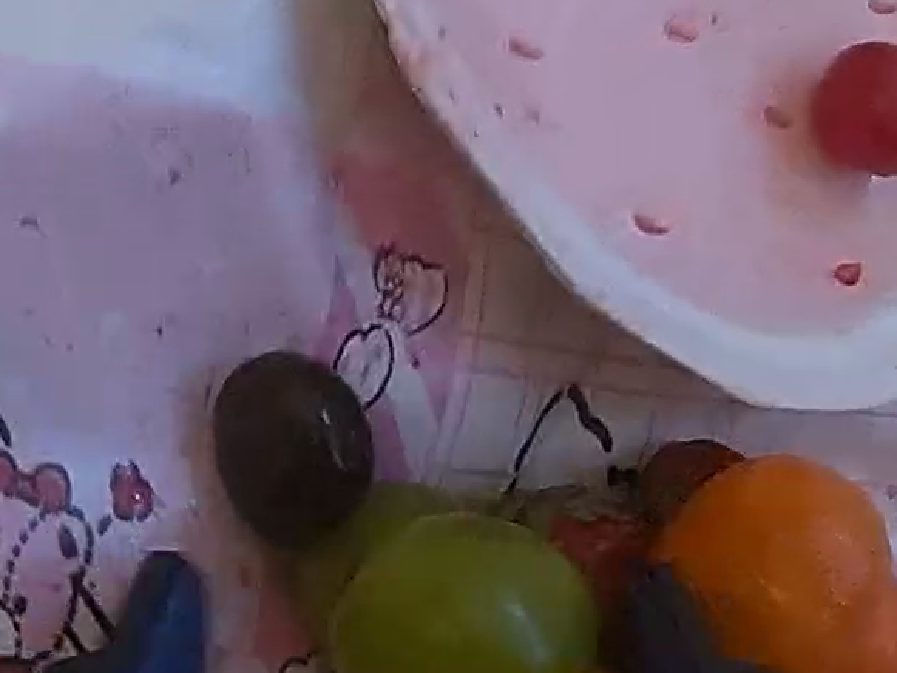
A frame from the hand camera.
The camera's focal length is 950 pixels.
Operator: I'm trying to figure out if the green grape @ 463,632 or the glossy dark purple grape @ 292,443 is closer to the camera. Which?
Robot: the green grape
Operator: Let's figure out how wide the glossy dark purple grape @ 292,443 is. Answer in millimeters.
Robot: 22 mm
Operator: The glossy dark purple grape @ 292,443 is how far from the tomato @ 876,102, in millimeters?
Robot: 142 mm
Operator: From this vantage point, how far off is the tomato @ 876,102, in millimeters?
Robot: 181 mm
